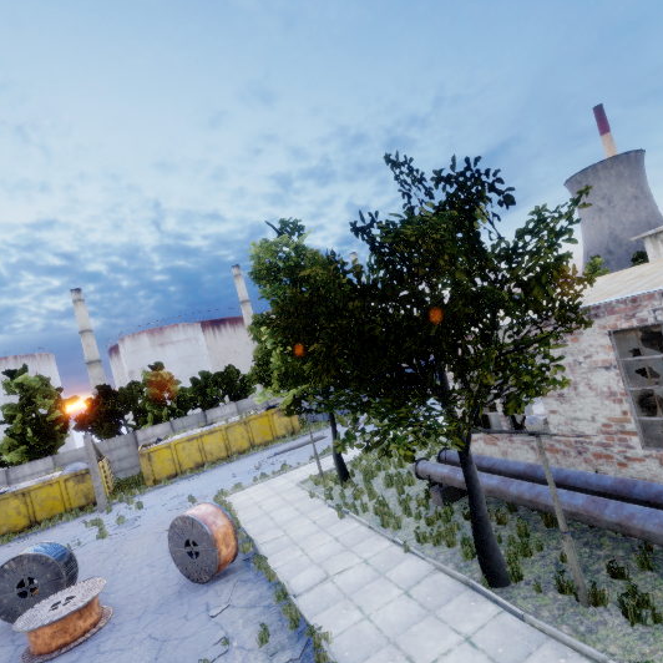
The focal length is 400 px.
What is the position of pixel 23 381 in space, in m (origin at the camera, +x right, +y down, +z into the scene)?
(-25.56, 4.26, 35.09)

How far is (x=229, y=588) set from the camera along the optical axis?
36.5ft

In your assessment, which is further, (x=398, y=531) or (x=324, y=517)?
(x=324, y=517)

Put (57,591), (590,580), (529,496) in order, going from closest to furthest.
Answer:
(590,580)
(529,496)
(57,591)

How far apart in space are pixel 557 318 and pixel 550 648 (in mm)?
6022

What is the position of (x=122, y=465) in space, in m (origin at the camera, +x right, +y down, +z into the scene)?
(-17.41, 11.32, 34.73)

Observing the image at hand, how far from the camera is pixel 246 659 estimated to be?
322 inches

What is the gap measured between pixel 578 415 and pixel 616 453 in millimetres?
1280

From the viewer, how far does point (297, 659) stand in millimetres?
7625

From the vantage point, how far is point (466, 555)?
9.17m

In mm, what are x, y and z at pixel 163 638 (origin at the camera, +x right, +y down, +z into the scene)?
(-3994, 7409, 9823)

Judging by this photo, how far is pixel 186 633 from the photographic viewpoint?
9.74m

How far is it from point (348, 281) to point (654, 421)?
14.9 m

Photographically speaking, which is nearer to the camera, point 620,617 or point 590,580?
point 620,617

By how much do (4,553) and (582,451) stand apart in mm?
28053

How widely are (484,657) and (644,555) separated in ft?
12.3

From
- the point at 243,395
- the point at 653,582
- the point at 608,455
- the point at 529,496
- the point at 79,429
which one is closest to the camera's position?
the point at 653,582

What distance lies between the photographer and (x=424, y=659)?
6.72m

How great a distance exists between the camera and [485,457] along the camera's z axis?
38.8ft

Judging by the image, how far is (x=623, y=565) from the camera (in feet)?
24.5

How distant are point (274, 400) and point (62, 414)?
57.6 ft

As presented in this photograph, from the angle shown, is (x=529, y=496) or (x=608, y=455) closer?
(x=529, y=496)

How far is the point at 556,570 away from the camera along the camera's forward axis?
7210 mm
